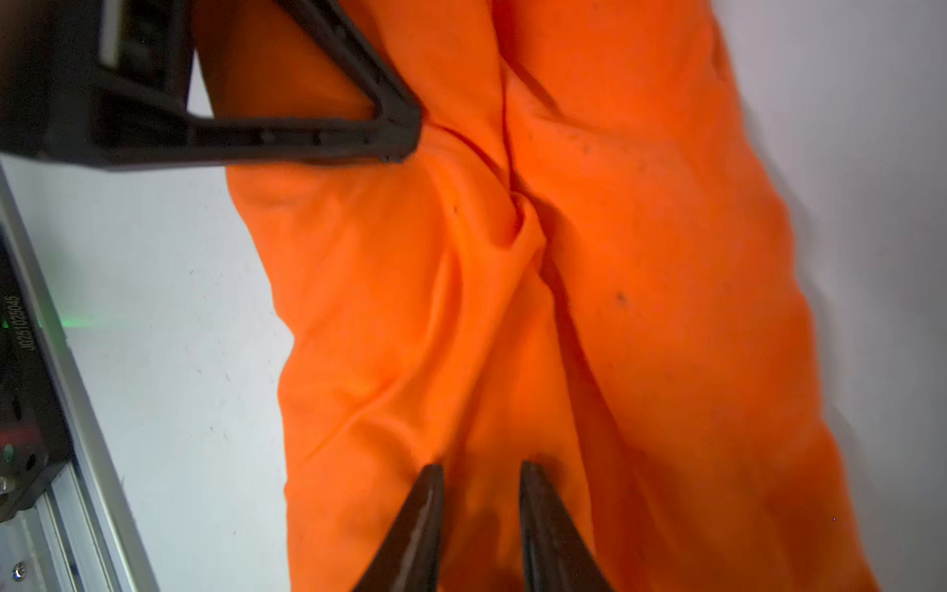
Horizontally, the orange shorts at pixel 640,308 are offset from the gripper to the right.
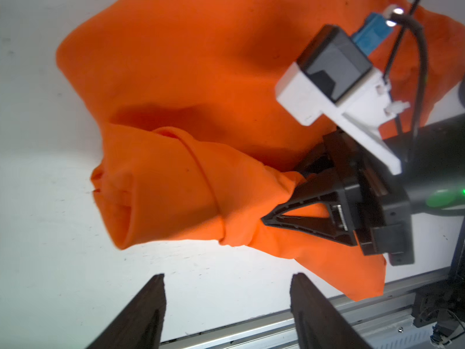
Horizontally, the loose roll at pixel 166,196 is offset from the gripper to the left.
